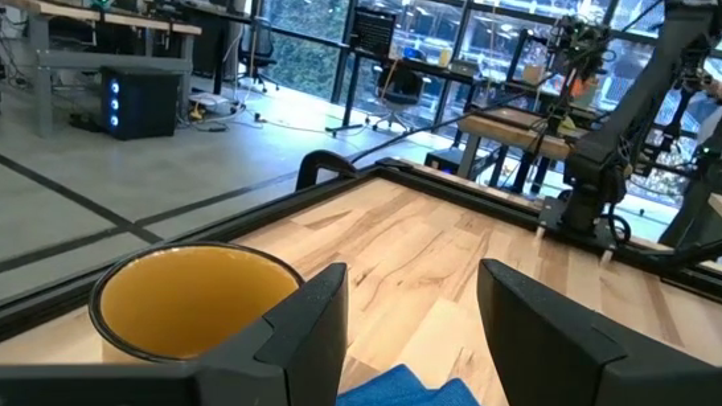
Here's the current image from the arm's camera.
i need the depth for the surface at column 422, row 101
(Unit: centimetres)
Depth: 447 centimetres.

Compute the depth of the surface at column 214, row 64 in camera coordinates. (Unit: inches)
I'd say 176 inches.

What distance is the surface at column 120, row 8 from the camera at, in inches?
Its depth is about 126 inches.

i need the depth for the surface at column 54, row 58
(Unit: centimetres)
Close to 284 centimetres.

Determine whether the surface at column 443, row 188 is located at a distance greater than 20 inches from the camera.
Yes.

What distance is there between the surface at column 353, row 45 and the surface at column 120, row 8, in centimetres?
I get 204 centimetres.

